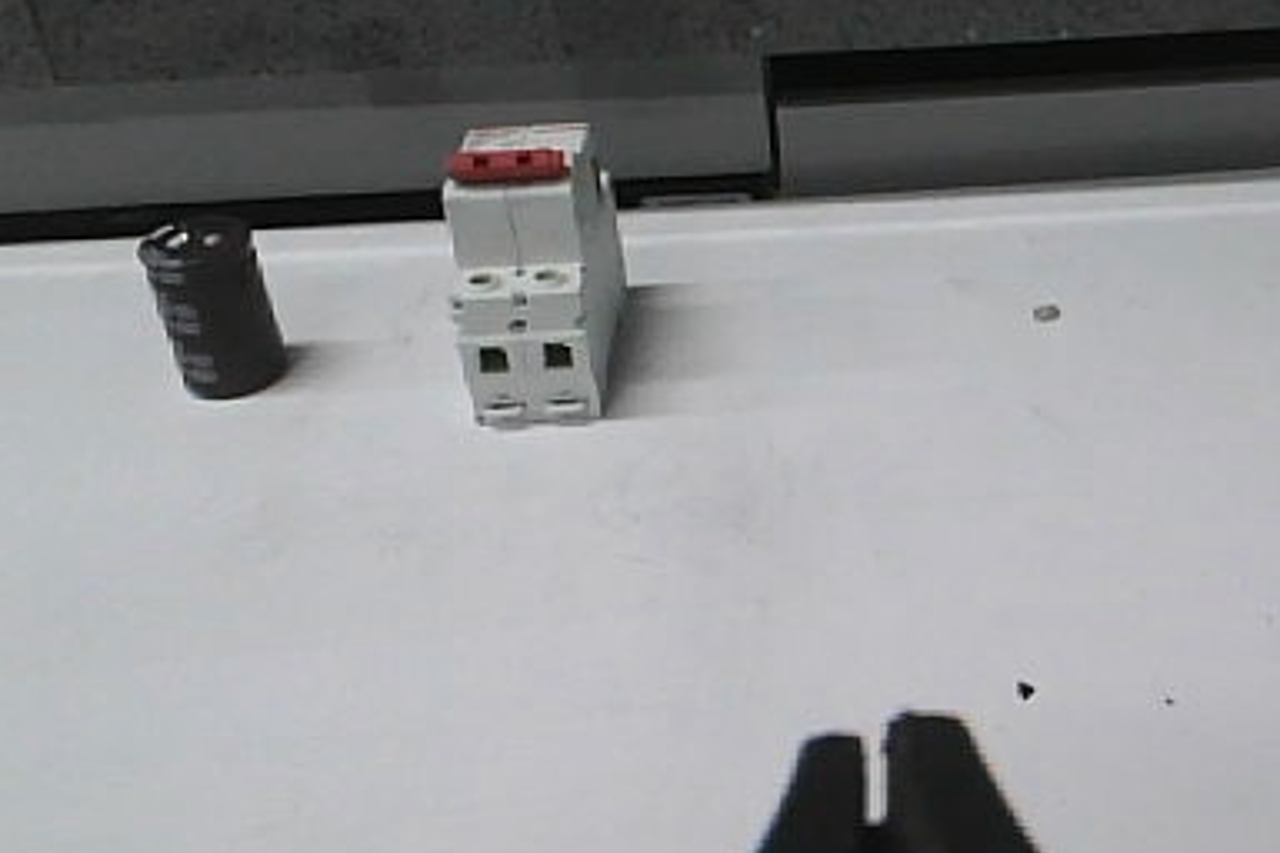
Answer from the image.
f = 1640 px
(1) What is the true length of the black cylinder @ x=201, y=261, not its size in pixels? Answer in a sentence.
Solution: The maximum extent of the black cylinder @ x=201, y=261 is roughly 0.052 meters.
